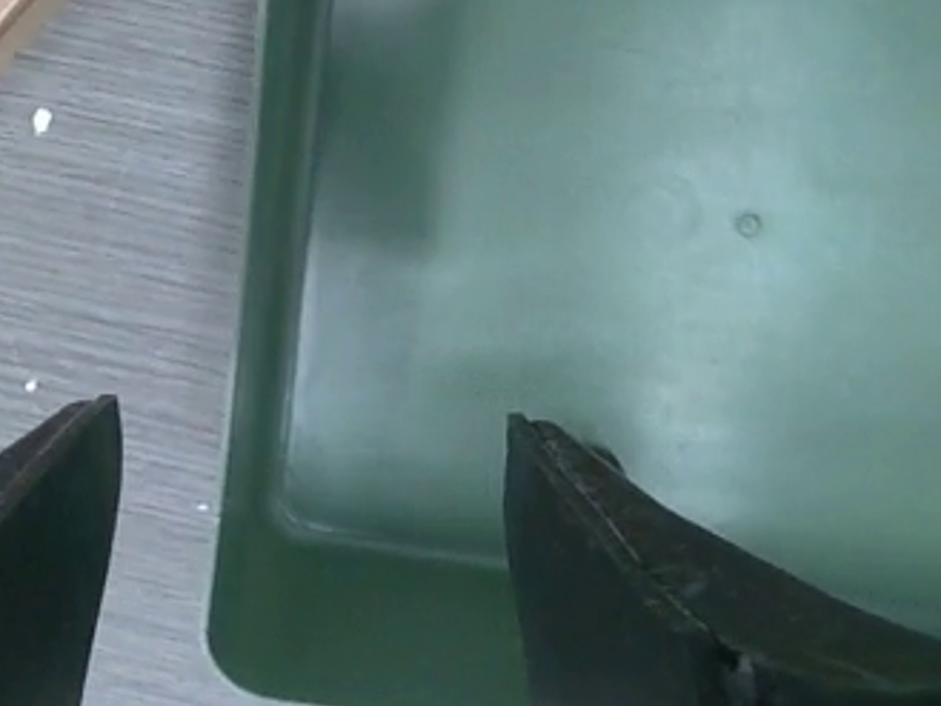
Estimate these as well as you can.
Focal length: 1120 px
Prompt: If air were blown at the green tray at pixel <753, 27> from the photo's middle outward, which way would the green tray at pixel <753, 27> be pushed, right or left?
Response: right

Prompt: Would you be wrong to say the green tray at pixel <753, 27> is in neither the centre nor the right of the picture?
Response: yes

